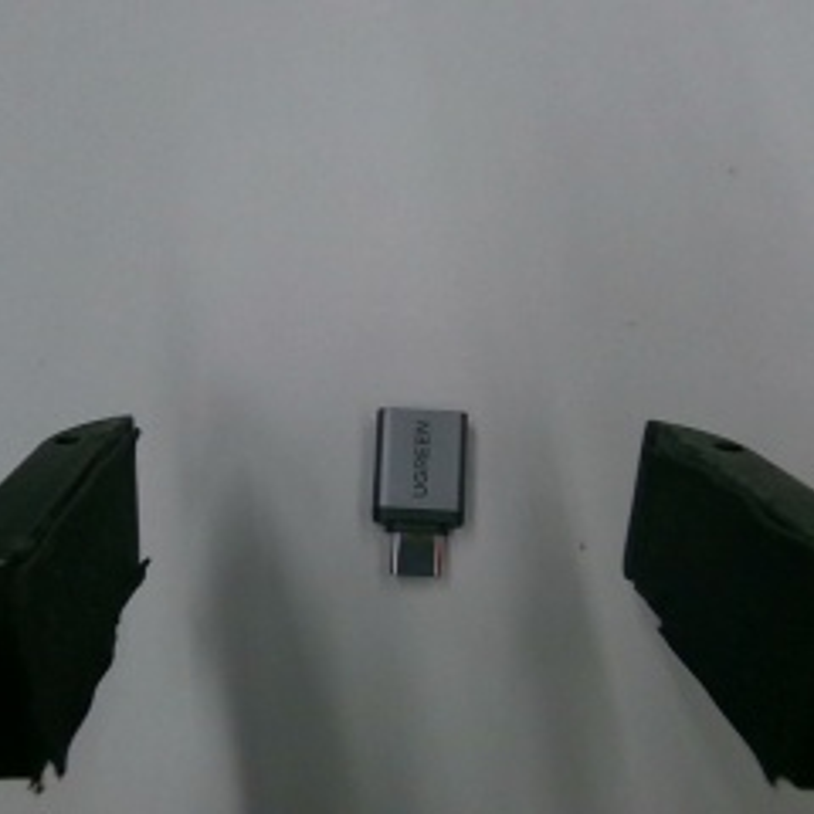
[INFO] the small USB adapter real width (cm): 1.4
